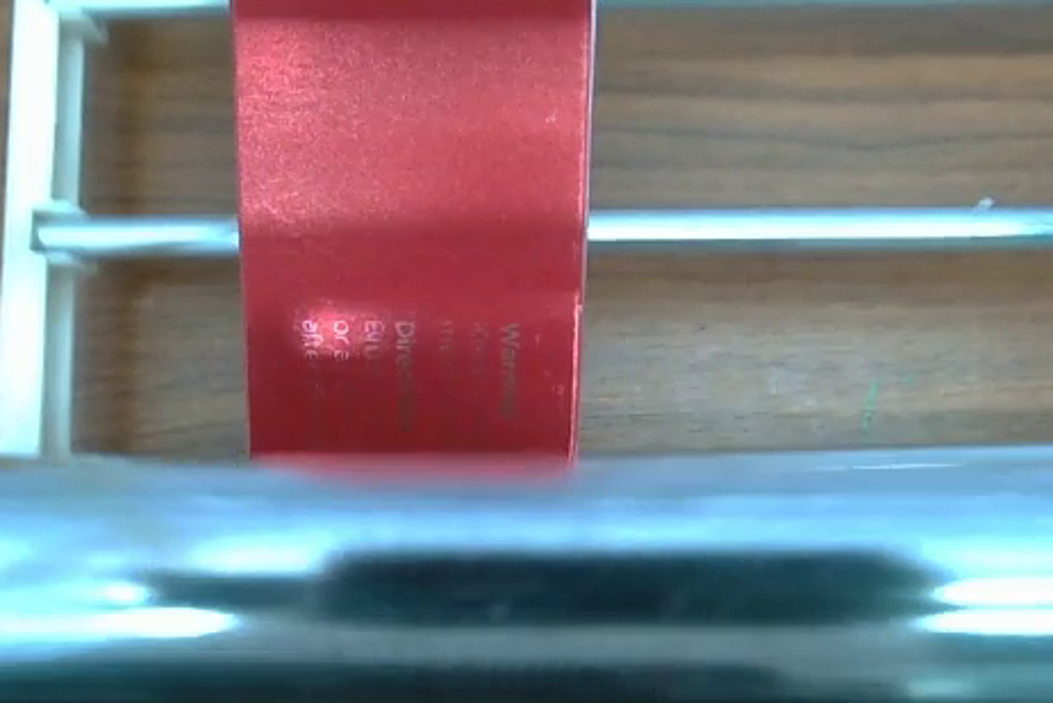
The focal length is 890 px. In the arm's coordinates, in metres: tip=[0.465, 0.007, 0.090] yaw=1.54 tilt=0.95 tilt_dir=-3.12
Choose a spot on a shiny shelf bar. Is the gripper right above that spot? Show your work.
Shiny shelf bar: at (919, 579)
Spot straight below the gripper: (418, 549)
Error right in the picture ~ 0.041 m
Error up in the picture ~ 0.003 m
Picture right, in the arm's axes = (cos(yaw), sin(yaw)) = (cos(1.54), sin(1.54)) = (0.031, 1.000)
Picture up, in the arm's axes = (-sin(yaw), cos(yaw)) = (-1.000, 0.031)
Move = error right * picture right + error up * picture up = 0.041 * (0.031, 1.000) + 0.003 * (-1.000, 0.031) = (-0.002, 0.041) m
New position = tip + move = (0.465, 0.007) + (-0.002, 0.041) = (0.463, 0.048) m
Distance to move = sqrt((-0.002)**2 + 0.041**2) = 0.041 m
Lined up (within 0.02 m)? 0.041 >= 0.02, so no
